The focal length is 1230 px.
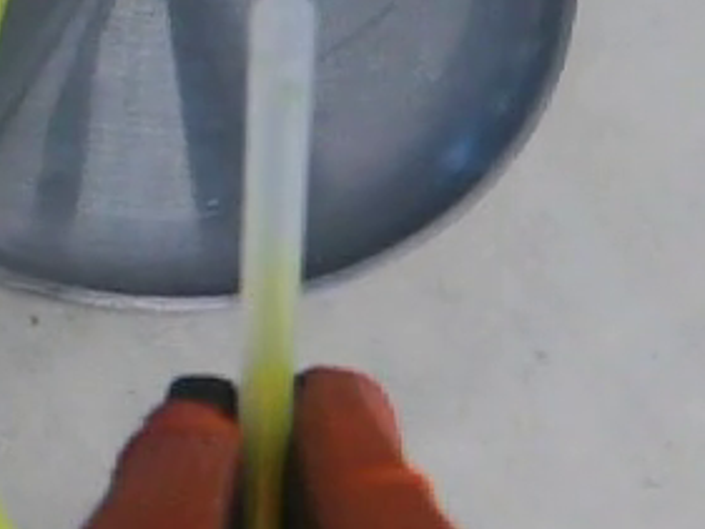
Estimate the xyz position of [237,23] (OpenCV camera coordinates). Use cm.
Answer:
(-3.3, -6.8, 34.5)

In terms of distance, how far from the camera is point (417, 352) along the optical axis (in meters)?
0.336

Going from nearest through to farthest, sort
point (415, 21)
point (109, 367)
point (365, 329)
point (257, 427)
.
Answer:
point (257, 427), point (109, 367), point (365, 329), point (415, 21)

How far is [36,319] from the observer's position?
30.6 centimetres

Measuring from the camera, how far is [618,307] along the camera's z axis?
0.359m

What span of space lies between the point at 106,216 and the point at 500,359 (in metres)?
0.113

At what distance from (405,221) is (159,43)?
0.084 meters

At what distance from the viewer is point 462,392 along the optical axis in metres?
0.337

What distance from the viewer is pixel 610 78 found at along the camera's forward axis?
0.381m

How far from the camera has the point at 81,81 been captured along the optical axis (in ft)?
1.068

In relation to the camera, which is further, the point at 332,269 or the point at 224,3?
the point at 224,3

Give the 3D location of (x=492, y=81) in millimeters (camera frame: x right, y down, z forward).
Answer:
(41, -53, 358)

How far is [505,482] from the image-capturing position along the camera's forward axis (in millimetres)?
334

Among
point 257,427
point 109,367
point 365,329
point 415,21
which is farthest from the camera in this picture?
point 415,21

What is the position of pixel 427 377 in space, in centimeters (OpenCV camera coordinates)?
(2.0, 3.0, 33.5)

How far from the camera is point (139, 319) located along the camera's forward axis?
314 mm

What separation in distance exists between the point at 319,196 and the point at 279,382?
22.6cm

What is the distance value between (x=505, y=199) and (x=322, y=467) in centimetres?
26.7

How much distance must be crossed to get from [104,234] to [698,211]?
178 millimetres

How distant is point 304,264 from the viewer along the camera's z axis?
321mm

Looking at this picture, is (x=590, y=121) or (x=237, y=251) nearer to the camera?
(x=237, y=251)

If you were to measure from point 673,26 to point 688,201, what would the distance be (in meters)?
0.059
